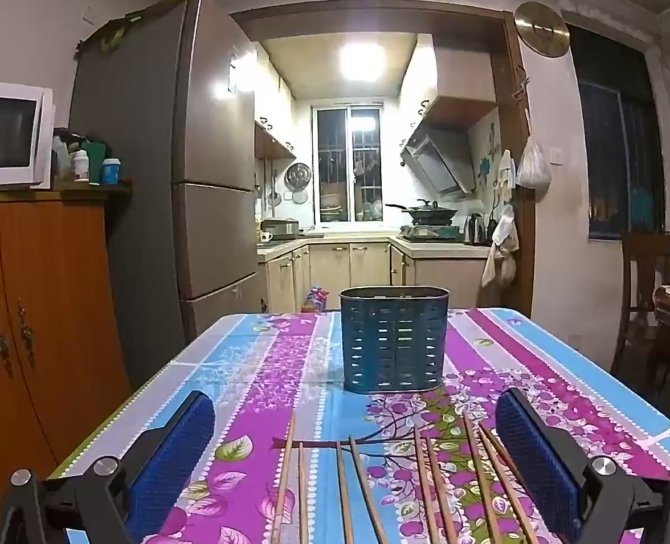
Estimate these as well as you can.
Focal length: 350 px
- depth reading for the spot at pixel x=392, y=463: 0.321 m
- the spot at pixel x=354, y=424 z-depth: 0.400 m
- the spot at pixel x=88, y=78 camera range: 0.956 m
